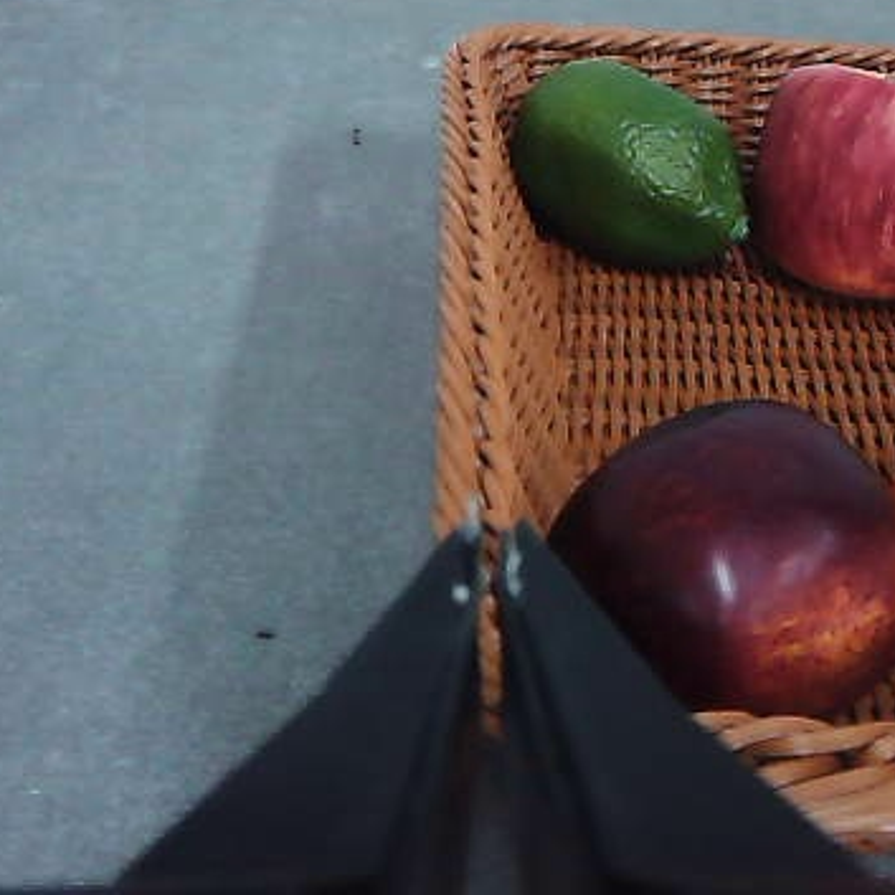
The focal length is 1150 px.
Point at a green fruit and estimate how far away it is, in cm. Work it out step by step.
Position in the image: (627, 163)
Opposite edges: (515, 113), (746, 229)
Apparent span = √((746 − 515)² + (229 − 113)²) = 258 px
Actual span ≈ 8.2 cm
Depth = focal length × actual span / apparent span = 1150 × 8.2 / 258 = 36.6 cm
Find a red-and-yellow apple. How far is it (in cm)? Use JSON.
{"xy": [875, 181], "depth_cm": 33.1}
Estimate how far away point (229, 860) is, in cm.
7.1
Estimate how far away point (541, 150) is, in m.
0.36
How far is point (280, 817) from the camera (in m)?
0.07
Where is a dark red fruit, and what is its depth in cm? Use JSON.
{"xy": [746, 553], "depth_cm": 19.7}
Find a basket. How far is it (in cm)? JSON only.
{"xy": [495, 338], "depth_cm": 24.6}
